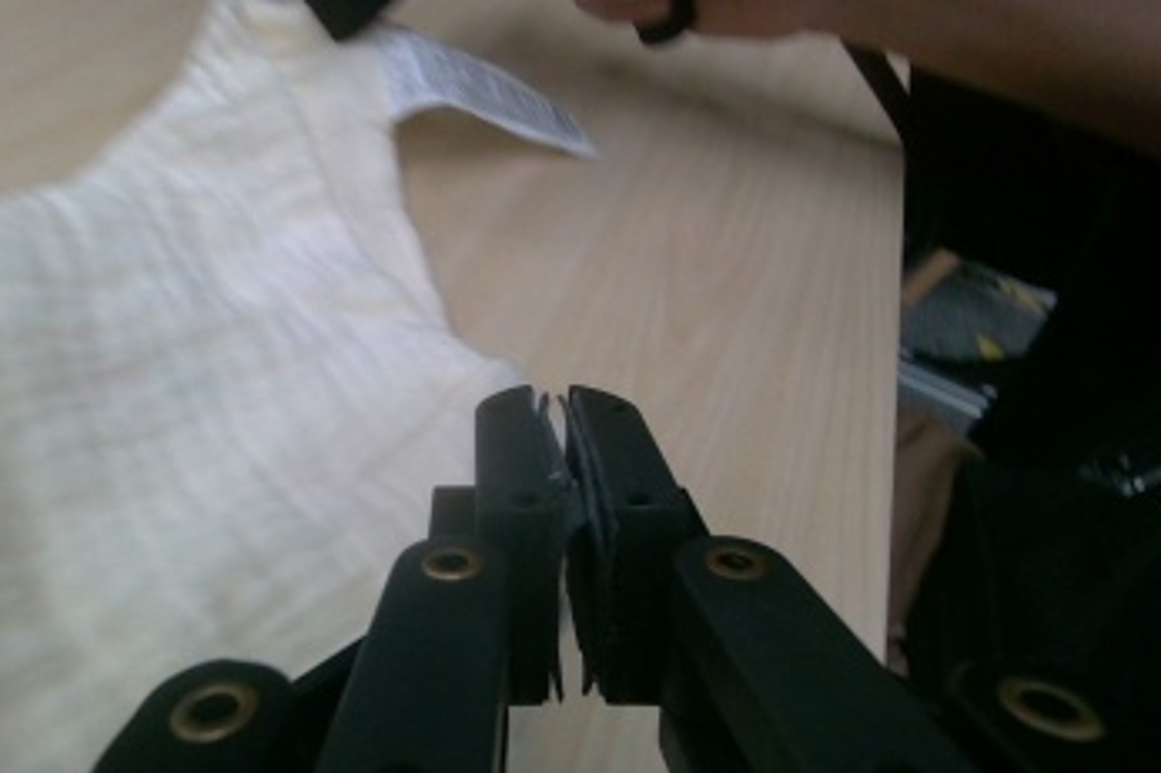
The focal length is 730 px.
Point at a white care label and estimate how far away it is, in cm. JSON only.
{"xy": [436, 75], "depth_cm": 25.6}
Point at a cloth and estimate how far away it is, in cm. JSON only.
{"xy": [135, 386], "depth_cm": 16.9}
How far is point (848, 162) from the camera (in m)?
0.318
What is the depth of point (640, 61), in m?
0.329
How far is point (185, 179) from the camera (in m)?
0.214
